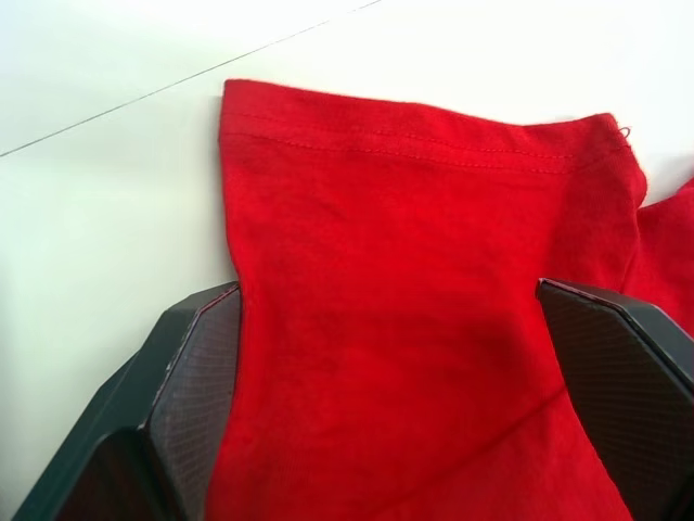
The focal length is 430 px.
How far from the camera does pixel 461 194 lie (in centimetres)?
12.5

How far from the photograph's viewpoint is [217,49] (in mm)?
127

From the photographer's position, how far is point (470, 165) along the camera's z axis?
128mm

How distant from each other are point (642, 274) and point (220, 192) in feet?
0.389

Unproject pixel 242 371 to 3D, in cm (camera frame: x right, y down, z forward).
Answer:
(-2.2, 2.3, 8.8)

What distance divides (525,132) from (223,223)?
96 millimetres

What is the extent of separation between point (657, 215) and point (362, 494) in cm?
12.2

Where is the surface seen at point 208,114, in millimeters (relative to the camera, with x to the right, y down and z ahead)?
(-38, -40, 118)

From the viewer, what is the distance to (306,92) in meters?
0.124

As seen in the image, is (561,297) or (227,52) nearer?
(561,297)

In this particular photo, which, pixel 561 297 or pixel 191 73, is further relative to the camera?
pixel 191 73

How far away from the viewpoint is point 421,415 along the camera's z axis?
0.093 metres

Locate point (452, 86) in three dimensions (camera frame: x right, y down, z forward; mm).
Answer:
(33, -55, 137)

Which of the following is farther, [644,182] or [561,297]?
[644,182]

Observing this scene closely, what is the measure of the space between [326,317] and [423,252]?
0.098 feet

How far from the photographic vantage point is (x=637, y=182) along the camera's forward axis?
13.1 centimetres

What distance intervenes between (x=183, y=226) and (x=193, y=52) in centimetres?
5.5

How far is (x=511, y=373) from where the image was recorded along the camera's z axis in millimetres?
99

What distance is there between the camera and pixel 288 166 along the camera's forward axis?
0.108 meters

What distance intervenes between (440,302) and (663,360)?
0.155 ft

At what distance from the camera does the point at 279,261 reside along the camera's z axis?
107 mm
